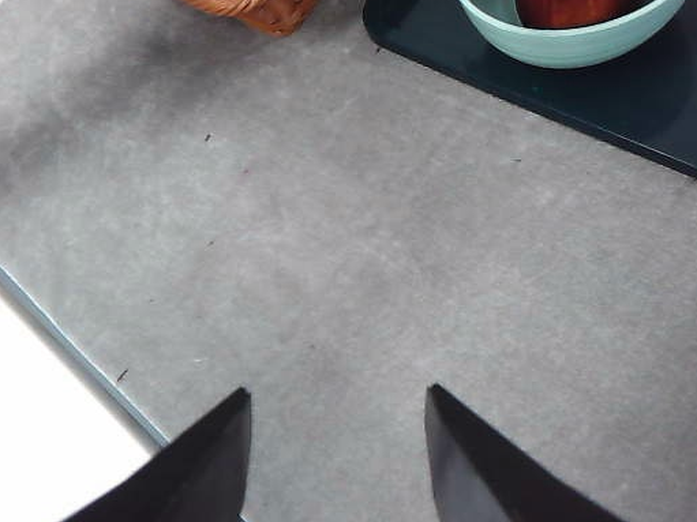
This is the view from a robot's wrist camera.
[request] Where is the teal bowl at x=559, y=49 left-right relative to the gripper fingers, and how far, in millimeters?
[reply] It's 100 mm right.
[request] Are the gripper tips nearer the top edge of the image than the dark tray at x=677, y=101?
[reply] No.
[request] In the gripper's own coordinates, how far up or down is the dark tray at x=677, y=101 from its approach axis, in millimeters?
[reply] It's 36 mm up in the gripper's frame.
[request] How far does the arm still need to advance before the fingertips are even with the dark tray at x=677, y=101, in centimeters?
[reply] Roughly 20 cm.
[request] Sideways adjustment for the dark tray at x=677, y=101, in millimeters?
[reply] Around 162 mm right.
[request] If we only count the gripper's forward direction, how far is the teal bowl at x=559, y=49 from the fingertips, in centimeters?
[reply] Approximately 19 cm.
